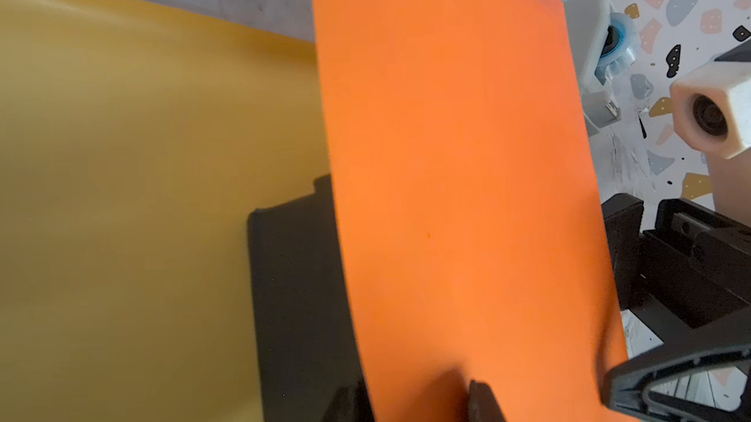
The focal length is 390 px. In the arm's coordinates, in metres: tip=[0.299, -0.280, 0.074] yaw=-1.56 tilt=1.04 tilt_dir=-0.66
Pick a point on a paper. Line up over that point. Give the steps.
Paper: at (478, 268)
Spot straight below the gripper: (289, 376)
Error right in the picture ≈ 0.006 m
Error up in the picture ≈ 0.030 m
Picture right, in the arm's axes = (cos(yaw), sin(yaw)) = (cos(-1.56), sin(-1.56)) = (0.011, -1.000)
Picture up, in the arm's axes = (-sin(yaw), cos(yaw)) = (1.000, 0.011)
Move = error right × picture right + error up × picture up = 0.006 × (0.011, -1.000) + 0.030 × (1.000, 0.011) = (0.030, -0.006) m
Goal = tip + move = (0.299, -0.280) + (0.030, -0.006) = (0.329, -0.286) m
Distance to move = √(0.030² + (-0.006)²) = 0.031 m
Lined up before the move (within 0.02 m)? 0.031 ≥ 0.02, so no
